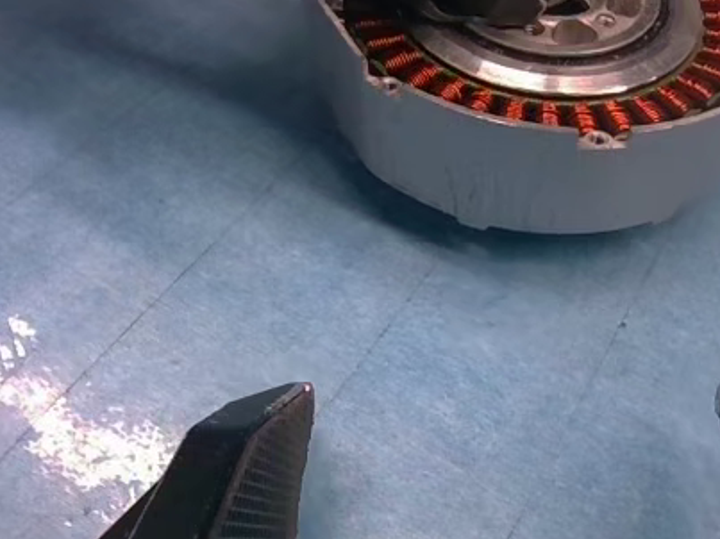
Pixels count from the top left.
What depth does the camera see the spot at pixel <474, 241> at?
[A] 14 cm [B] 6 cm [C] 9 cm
[A] 14 cm
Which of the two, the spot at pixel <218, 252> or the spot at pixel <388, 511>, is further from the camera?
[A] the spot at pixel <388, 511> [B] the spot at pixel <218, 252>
[B] the spot at pixel <218, 252>
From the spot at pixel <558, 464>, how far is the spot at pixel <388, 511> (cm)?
3 cm
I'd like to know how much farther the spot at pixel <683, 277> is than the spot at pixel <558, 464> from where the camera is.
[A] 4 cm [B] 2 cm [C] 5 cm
[B] 2 cm
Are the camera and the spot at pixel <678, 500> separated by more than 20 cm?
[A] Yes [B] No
[B] No
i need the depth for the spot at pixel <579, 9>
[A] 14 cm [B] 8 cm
[A] 14 cm
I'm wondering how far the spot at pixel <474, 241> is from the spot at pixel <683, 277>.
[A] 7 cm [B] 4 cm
[B] 4 cm
